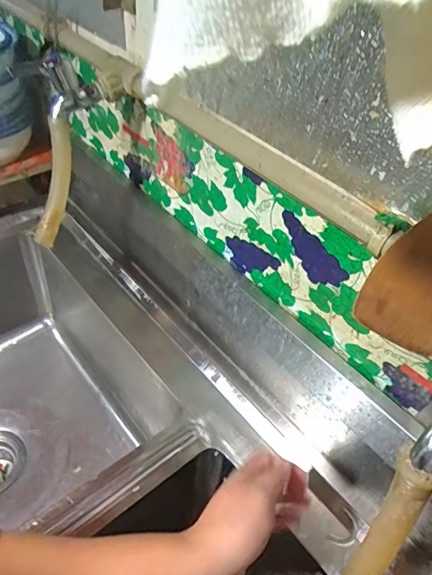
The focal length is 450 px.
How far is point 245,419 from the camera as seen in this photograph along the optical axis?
555mm

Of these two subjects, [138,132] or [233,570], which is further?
[138,132]

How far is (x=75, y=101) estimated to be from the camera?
52.0 cm

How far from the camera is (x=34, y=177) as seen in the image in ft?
2.77

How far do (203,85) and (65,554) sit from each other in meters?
0.45

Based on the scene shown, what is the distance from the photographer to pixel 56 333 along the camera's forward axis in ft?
2.97

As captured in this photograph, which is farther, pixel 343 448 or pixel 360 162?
pixel 343 448

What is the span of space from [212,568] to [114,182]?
60.9 cm

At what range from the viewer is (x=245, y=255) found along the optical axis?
564mm

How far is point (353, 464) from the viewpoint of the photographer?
507 mm

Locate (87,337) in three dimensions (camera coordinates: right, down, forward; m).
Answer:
(-0.258, 0.101, 0.905)

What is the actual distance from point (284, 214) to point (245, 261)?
10.7 cm

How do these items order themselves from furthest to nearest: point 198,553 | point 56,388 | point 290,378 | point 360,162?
1. point 56,388
2. point 290,378
3. point 360,162
4. point 198,553

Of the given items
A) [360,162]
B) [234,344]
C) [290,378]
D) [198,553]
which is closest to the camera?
[198,553]

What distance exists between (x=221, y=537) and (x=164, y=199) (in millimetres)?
465

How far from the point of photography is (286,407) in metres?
0.56

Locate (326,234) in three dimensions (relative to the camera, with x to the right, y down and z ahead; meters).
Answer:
(0.109, -0.052, 0.442)

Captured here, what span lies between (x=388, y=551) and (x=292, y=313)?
0.26 m

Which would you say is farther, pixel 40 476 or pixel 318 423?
pixel 40 476

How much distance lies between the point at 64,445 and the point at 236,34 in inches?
29.27

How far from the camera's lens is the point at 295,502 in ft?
1.31

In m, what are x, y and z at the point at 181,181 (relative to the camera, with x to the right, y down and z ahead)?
(-0.047, -0.143, 0.605)

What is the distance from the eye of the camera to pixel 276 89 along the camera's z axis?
1.356 feet
